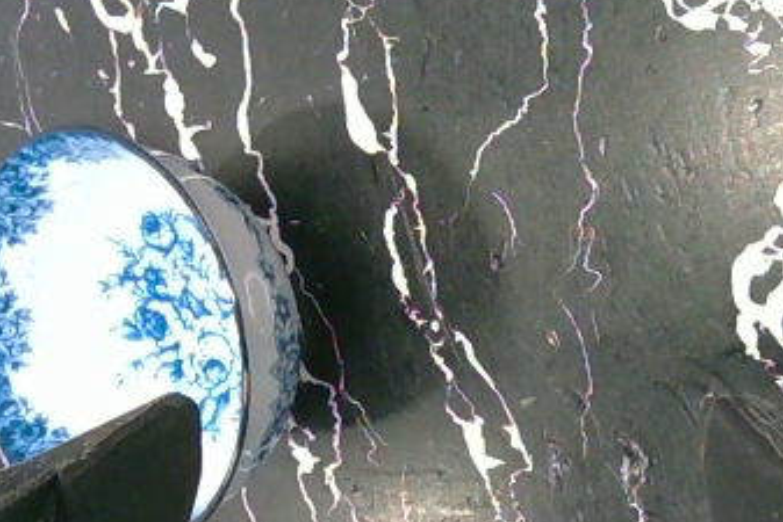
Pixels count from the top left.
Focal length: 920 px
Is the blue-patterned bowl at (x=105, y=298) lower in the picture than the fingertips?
No.
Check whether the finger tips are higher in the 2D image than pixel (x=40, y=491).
Yes.
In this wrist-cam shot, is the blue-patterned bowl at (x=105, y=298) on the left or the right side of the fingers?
It's left for the blue-patterned bowl at (x=105, y=298).
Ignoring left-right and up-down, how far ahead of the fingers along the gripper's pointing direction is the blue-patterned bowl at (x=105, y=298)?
About 11.0 centimetres along the axis.
